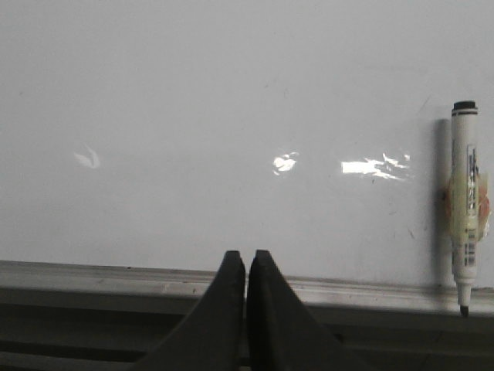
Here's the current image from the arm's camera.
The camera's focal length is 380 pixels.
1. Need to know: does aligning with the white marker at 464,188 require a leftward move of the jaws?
no
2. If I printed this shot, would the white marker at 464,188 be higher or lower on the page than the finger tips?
higher
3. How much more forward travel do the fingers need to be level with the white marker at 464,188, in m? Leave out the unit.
0.14
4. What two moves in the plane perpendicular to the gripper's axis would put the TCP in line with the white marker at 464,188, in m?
right by 0.15 and down by 0.03
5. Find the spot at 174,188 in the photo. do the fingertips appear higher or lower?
lower
